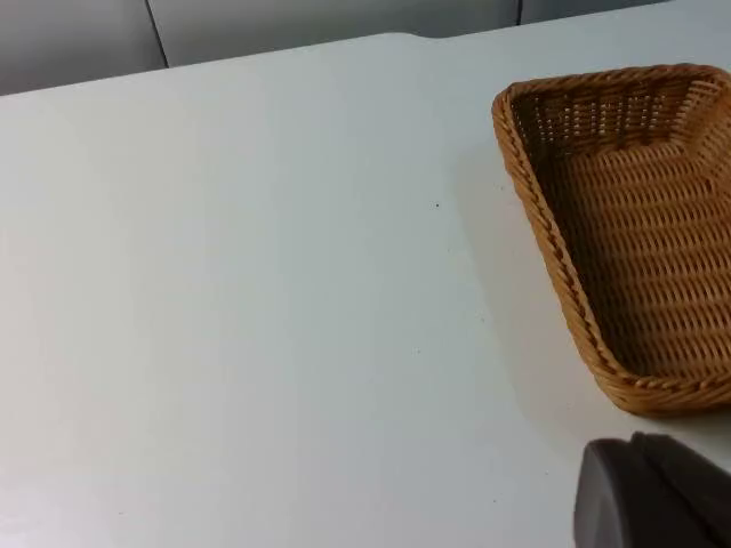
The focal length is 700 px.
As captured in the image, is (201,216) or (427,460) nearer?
(427,460)

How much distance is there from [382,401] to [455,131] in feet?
0.949

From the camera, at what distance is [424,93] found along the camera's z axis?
680 millimetres

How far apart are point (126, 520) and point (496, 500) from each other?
0.716 ft

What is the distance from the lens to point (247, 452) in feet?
1.446

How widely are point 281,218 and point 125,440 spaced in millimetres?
217

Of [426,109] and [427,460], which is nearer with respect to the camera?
[427,460]

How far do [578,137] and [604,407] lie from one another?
24.7cm

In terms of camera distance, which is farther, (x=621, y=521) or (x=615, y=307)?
(x=615, y=307)

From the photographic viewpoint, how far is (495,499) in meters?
0.410

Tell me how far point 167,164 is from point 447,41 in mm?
319

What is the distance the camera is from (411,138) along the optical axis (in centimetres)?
63.6

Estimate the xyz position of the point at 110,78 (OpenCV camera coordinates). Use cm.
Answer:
(-27.1, -21.8, 73.8)

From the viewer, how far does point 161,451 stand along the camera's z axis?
0.446 m

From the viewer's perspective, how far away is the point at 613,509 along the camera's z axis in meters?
0.101

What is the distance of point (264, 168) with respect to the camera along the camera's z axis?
623 millimetres

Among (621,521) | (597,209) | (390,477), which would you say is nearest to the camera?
(621,521)

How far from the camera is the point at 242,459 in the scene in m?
0.438

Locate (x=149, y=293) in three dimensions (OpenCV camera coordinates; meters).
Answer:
(-0.168, 0.006, 0.534)

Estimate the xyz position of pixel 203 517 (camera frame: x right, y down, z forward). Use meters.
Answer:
(-0.098, 0.136, 0.416)

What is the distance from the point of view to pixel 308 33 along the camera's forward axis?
2.634 ft

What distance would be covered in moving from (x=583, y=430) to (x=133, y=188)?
42.3cm

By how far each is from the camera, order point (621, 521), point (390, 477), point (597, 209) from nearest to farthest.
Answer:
1. point (621, 521)
2. point (390, 477)
3. point (597, 209)
